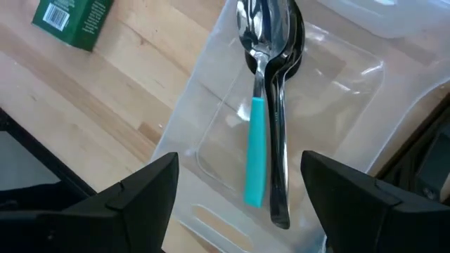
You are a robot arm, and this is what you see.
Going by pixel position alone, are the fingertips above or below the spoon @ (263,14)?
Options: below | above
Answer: below
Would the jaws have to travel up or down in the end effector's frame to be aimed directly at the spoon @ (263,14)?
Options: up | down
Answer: up
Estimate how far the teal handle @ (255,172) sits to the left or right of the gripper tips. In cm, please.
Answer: Right 1.7 cm
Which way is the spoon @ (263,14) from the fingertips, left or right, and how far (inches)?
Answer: Right 0.6 in
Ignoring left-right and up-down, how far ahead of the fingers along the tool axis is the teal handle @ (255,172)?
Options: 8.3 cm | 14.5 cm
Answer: 8.3 cm
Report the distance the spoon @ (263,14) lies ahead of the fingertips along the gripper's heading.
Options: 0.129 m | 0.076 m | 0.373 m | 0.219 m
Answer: 0.076 m
